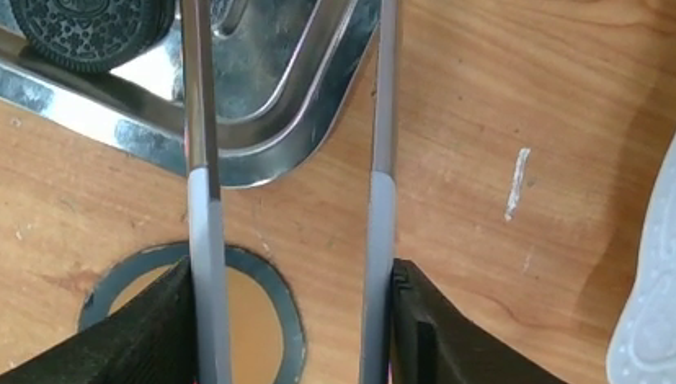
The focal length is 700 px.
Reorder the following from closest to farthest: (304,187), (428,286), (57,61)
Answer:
(428,286), (57,61), (304,187)

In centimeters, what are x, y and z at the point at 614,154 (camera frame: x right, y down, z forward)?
(9.5, -1.3, 24.2)

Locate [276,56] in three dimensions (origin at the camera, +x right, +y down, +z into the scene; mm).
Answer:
(-20, -44, 229)

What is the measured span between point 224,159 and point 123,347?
0.140 metres

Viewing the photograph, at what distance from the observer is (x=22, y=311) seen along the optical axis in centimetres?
25.4

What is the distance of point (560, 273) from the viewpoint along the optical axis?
0.830 ft

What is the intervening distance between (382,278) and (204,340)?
35 mm

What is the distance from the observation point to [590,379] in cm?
26.5

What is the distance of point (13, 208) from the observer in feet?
0.799

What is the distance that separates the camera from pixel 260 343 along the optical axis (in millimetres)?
257

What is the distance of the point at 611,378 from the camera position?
0.769 ft

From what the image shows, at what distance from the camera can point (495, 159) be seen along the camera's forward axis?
242 millimetres

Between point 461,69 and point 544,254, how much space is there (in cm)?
7.3

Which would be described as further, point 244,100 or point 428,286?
point 244,100

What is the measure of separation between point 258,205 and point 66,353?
0.499ft

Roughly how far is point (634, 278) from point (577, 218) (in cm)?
3.2

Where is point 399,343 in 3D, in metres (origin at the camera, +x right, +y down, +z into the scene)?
(0.009, 0.021, 0.099)

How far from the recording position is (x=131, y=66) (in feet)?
0.752

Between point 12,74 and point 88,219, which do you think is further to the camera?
point 88,219

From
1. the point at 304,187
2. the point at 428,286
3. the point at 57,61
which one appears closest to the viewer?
the point at 428,286

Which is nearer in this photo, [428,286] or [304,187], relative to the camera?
[428,286]

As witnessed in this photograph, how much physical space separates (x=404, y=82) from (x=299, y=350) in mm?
104

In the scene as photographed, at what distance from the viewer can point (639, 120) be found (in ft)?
0.782
